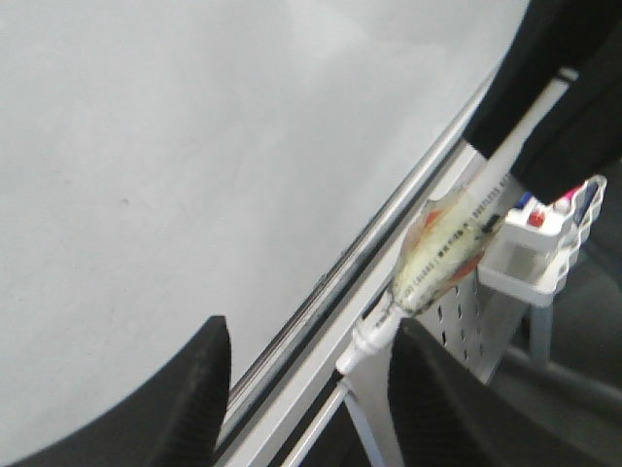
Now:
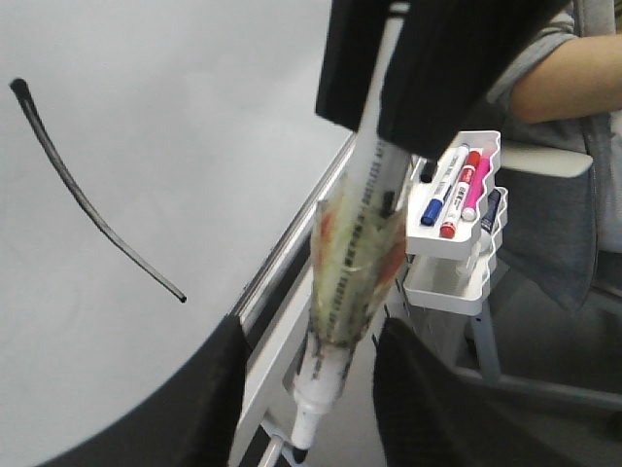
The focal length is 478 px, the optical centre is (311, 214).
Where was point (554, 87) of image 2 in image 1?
out of view
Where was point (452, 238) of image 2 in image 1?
[539, 228]
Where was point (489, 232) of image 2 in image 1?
[578, 224]
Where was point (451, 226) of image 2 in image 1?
[541, 215]
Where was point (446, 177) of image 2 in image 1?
hidden
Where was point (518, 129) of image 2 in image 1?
out of view
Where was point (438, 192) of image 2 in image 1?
hidden
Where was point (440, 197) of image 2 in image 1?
hidden
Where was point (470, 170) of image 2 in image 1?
hidden
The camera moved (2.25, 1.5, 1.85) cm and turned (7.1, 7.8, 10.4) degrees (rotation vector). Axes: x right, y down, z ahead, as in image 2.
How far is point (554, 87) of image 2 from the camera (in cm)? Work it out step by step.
In image 1: out of view, so can't triangulate
Depth ≈ 57.6 cm
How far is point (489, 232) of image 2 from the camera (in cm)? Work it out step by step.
In image 1: (578, 224)
Lens distortion: small
Corrected for the turn = (578, 224) rotated by (-7.1, -7.8, -10.4) degrees = (502, 241)
Disparity in x = 502 - 489 = 13 px
Pixels from centre = 502 - 311 = 191 px
Depth = (focal length * move right - pixels from centre * move ahead) / disparity = (478 * 2.25 - 191 * 1.85) / 13 = (1075.5 - 353.35) / 13 = 722.15 / 13 = 55.5 cm
